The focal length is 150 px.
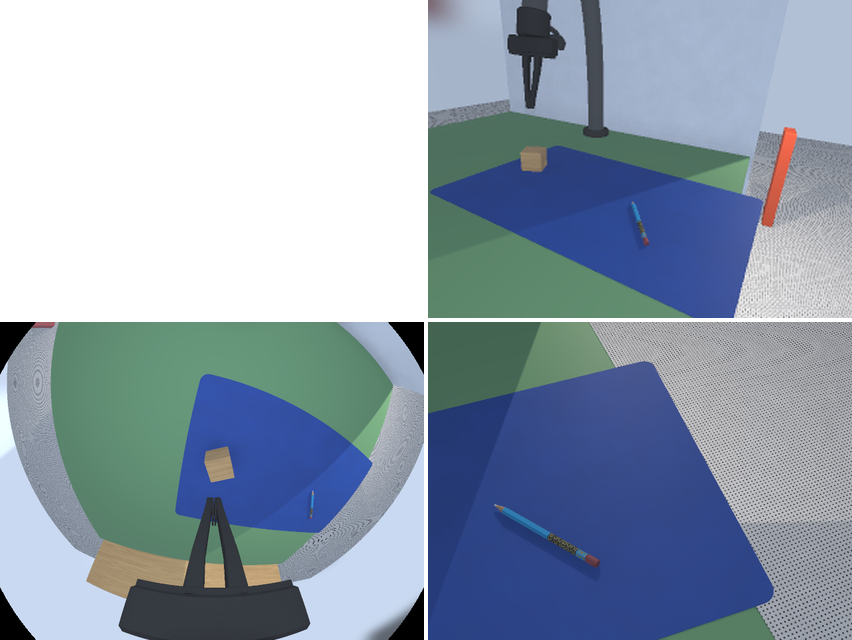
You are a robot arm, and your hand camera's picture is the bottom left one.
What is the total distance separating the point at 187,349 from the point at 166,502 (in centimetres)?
37.0

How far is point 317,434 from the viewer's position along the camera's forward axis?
26.4 centimetres

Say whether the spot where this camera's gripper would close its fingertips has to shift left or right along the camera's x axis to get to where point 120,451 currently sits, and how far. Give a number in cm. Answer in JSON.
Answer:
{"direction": "left", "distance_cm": 22.0}

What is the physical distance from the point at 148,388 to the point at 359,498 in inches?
112.69

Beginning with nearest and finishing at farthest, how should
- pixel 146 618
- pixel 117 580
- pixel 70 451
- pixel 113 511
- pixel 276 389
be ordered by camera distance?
1. pixel 146 618
2. pixel 276 389
3. pixel 70 451
4. pixel 113 511
5. pixel 117 580

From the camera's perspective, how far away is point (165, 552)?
0.585 meters

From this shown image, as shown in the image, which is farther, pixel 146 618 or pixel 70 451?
pixel 70 451

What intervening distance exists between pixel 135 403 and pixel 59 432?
303mm

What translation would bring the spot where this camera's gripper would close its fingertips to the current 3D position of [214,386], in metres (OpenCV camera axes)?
(0.003, -0.193, 0.038)

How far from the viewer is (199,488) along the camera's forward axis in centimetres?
36.0

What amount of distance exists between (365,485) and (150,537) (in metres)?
2.707

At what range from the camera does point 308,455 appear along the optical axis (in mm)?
296

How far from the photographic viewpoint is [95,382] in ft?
0.651

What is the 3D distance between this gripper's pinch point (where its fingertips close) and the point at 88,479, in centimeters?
43.0

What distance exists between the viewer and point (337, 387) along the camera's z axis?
7.54 inches

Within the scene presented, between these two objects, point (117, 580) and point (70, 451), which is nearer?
point (70, 451)

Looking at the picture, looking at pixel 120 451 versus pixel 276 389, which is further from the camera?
pixel 120 451

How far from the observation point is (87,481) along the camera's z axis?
1.183 ft

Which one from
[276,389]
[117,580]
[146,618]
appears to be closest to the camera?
[146,618]

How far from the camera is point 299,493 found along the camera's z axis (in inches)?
14.40

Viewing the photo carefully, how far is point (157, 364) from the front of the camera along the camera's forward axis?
0.647ft

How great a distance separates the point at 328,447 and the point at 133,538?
2.457 feet

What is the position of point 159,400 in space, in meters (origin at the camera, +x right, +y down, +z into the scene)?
(-0.099, -0.153, 0.240)

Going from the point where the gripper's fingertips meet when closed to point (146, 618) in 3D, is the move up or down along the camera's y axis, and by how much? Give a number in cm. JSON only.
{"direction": "down", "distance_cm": 4.9}

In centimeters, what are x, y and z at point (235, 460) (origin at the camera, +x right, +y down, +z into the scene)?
(5.2, -4.5, 31.2)

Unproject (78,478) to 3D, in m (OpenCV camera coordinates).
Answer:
(-0.444, -0.010, 0.352)

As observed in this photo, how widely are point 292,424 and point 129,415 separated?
338 millimetres
